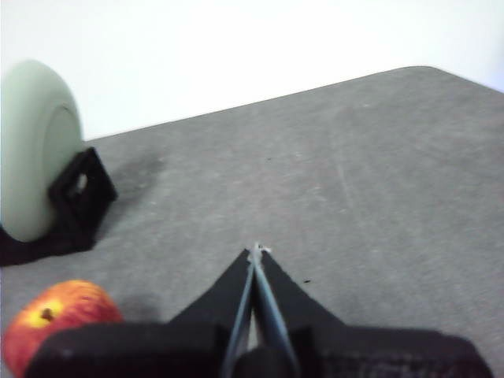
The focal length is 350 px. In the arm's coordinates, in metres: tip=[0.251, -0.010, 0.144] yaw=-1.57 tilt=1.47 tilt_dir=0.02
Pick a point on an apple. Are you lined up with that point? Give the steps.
Apple: at (72, 303)
Where the gripper would land, going straight down: below the picture
Gap right in the picture ≈ -0.137 m
Gap up in the picture ≈ 0.068 m
Picture right, in the arm's axes = (cos(yaw), sin(yaw)) = (cos(-1.57), sin(-1.57)) = (0.001, -1.000)
Picture up, in the arm's axes = (-sin(yaw), cos(yaw)) = (1.000, 0.001)
Move = gap right × picture right + gap up × picture up = -0.137 × (0.001, -1.000) + 0.068 × (1.000, 0.001) = (0.068, 0.137) m
Goal = tip + move = (0.251, -0.010) + (0.068, 0.137) = (0.319, 0.127) m
Length of the move = √(0.068² + 0.137²) = 0.153 m
Lined up (within 0.02 m)? 0.153 ≥ 0.02, so no
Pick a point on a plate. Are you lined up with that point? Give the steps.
Plate: at (41, 124)
Where the gripper would land, going straight down: below the picture
Gap right in the picture ≈ -0.206 m
Gap up in the picture ≈ 0.224 m
Picture right, in the arm's axes = (cos(yaw), sin(yaw)) = (cos(-1.57), sin(-1.57)) = (0.001, -1.000)
Picture up, in the arm's axes = (-sin(yaw), cos(yaw)) = (1.000, 0.001)
Move = gap right × picture right + gap up × picture up = -0.206 × (0.001, -1.000) + 0.224 × (1.000, 0.001) = (0.224, 0.206) m
Goal = tip + move = (0.251, -0.010) + (0.224, 0.206) = (0.475, 0.196) m
Length of the move = √(0.224² + 0.206²) = 0.304 m
Lined up (within 0.02 m)? 0.304 ≥ 0.02, so no
